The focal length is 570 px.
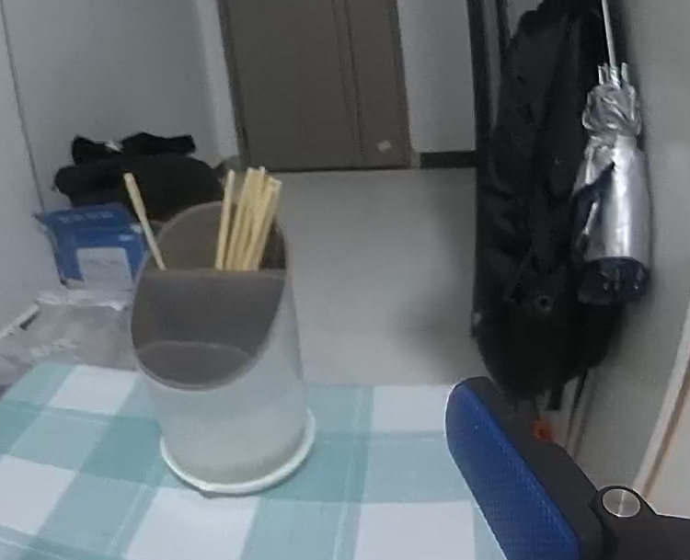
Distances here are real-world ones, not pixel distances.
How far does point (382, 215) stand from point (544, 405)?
3.949ft

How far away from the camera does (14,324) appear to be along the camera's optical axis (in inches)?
49.90

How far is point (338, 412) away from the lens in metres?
0.45

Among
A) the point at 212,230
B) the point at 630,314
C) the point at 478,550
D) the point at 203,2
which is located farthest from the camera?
the point at 203,2

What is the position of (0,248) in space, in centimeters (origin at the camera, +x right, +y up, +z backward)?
(-83.9, 6.3, -121.0)

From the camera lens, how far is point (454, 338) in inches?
51.02

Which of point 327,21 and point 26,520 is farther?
point 327,21

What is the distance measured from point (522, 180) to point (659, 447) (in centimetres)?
29.9

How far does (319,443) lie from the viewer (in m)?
0.42

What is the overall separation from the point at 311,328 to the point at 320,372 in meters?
0.19

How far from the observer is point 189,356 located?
343mm

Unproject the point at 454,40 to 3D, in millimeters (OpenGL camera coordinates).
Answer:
(515, 1025, -2314)

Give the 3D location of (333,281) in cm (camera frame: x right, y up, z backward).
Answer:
(-3.2, -0.5, -160.7)

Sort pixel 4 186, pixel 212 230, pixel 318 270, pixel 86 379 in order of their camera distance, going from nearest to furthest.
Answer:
pixel 212 230 → pixel 86 379 → pixel 4 186 → pixel 318 270

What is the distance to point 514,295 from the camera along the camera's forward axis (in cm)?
58.8

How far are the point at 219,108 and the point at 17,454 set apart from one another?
242.4cm

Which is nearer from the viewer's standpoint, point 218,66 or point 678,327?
point 678,327

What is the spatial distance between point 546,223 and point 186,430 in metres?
0.41

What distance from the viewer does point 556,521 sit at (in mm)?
76

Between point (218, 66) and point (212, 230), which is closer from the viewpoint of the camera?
point (212, 230)

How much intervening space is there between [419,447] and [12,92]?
1.34 m

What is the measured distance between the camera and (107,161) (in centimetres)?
132.5

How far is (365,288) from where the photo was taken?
1.56 meters
